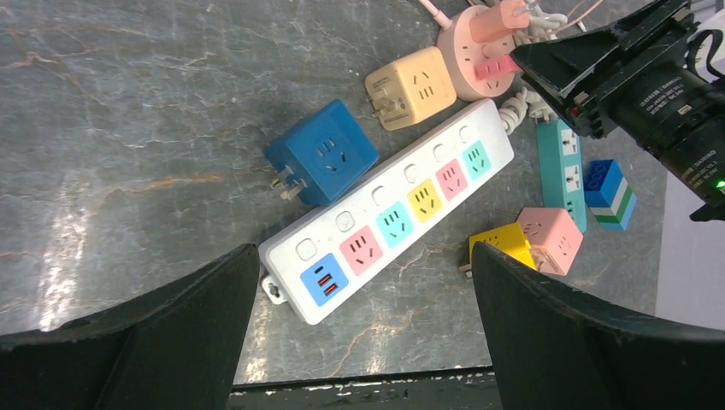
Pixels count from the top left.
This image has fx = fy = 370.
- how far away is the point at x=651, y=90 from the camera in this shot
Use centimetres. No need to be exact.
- 27 centimetres
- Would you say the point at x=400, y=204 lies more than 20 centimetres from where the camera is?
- Yes
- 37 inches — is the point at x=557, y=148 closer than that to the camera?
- Yes
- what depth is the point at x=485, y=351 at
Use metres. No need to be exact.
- 0.45 metres
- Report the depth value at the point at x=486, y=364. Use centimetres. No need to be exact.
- 46 centimetres
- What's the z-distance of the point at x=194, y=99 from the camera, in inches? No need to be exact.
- 11 inches
